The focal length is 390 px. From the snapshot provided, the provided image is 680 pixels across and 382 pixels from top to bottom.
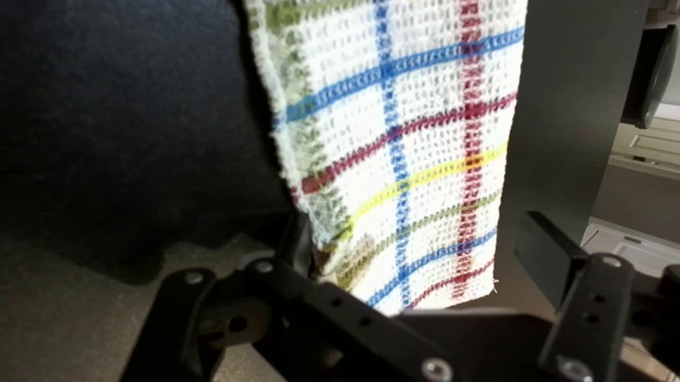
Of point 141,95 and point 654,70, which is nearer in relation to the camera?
point 141,95

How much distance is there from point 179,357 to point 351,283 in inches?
3.97

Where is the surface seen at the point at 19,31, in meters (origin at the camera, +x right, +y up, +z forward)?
(-0.069, 0.034, 0.084)

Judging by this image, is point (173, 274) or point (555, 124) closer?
point (173, 274)

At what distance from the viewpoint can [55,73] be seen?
90 millimetres

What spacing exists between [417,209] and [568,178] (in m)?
0.306

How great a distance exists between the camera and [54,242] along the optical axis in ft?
0.328

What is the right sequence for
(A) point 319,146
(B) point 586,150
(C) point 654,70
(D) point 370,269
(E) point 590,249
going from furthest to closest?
(E) point 590,249
(C) point 654,70
(B) point 586,150
(D) point 370,269
(A) point 319,146

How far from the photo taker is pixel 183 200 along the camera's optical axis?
12.1 cm

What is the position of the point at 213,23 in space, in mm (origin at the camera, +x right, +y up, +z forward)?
(-37, 48, 112)

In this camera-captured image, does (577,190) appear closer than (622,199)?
Yes

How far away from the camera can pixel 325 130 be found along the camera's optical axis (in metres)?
0.143

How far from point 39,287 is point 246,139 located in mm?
69

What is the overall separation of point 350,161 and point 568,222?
42.4cm

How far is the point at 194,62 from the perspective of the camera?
112mm

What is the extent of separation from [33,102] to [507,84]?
0.581 feet

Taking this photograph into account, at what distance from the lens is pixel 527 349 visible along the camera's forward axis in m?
0.085

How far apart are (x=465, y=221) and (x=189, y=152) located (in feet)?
0.486

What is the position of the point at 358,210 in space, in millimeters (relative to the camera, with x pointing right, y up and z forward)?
(7, -8, 164)

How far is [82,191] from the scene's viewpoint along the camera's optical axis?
0.101m

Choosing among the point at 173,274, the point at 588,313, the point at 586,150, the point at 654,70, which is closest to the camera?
the point at 588,313

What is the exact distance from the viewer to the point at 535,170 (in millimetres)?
340

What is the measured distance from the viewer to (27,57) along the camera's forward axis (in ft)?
0.283
